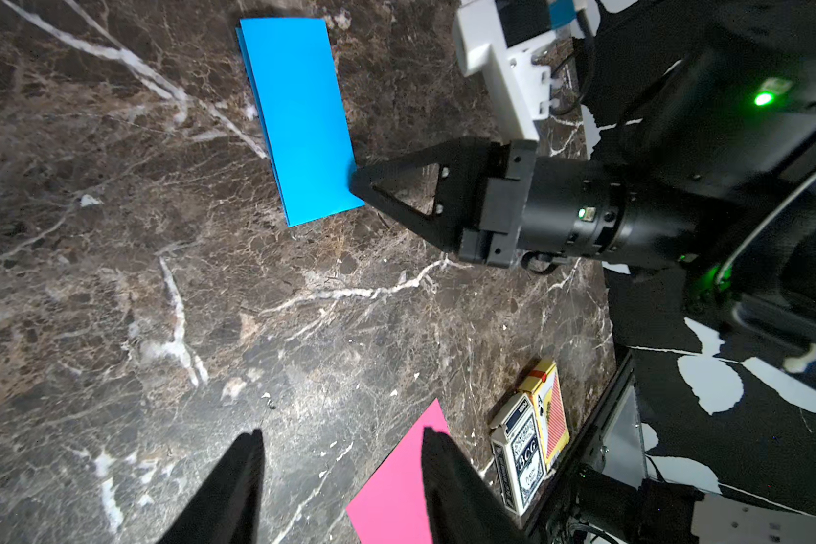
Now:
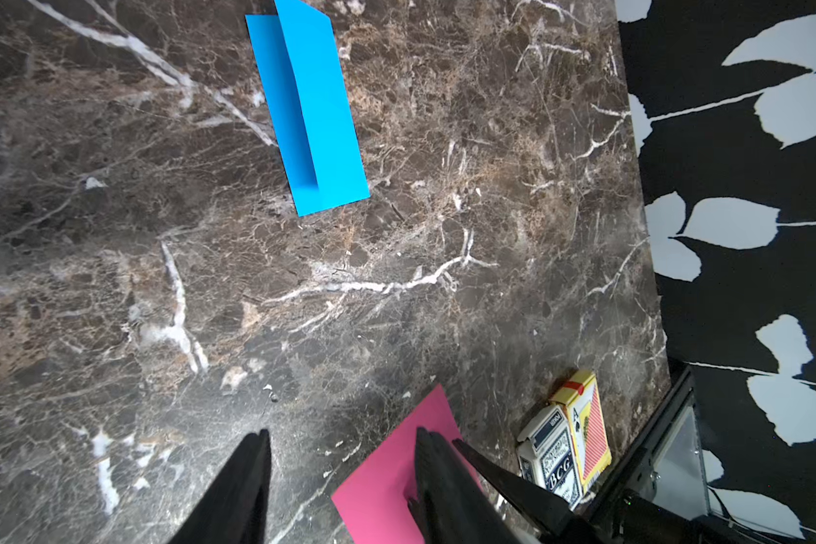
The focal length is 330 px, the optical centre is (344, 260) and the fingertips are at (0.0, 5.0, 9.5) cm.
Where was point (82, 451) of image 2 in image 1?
[84, 473]
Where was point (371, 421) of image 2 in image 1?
[361, 420]
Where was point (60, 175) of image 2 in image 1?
[54, 193]
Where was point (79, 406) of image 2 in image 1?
[80, 428]
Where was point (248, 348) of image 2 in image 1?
[246, 358]
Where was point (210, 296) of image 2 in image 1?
[208, 310]
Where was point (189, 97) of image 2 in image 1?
[183, 111]
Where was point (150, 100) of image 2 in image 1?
[145, 114]
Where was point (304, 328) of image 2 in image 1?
[299, 336]
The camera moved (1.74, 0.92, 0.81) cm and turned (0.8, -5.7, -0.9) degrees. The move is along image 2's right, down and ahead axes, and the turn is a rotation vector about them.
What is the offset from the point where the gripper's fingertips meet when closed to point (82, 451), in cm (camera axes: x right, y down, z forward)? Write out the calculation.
In image 1: (84, 473)
Lens distortion: small
Without the rotation = (84, 473) rotated by (-0.8, 5.7, 0.9) degrees = (129, 461)
Shift in x = 129 - 82 = 47 px
Pixels from centre = 129 - 344 = -215 px
Depth = (focal length * move right - pixels from centre * move ahead) / shift = (330 * 1.74 - (-215) * 0.81) / 47 = (574.2 - (-174.15)) / 47 = 748.35 / 47 = 15.9 cm
Right of the camera: about -12.7 cm
Down from the camera: about 8.7 cm
From the fingertips = (right, down, depth) - fingertips = (-12.7, 8.7, 15.9) - (0.0, 5.0, 9.5) = (-12.7, 3.7, 6.4) cm
Would closing now pinch that exact spot? no
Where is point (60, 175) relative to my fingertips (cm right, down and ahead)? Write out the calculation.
In image 1: (54, 193)
Lens distortion: small
Without the rotation = (54, 193) rotated by (-0.8, 5.7, 0.9) degrees = (109, 199)
Shift in x = 109 - 60 = 49 px
Pixels from centre = 109 - 344 = -235 px
Depth = (focal length * move right - pixels from centre * move ahead) / shift = (330 * 1.74 - (-235) * 0.81) / 49 = (574.2 - (-190.35)) / 49 = 764.55 / 49 = 15.6 cm
Right of the camera: about -13.4 cm
Down from the camera: about -3.8 cm
From the fingertips = (right, down, depth) - fingertips = (-13.4, -3.8, 15.6) - (0.0, 5.0, 9.5) = (-13.4, -8.8, 6.1) cm
Would closing now pinch that exact spot? no
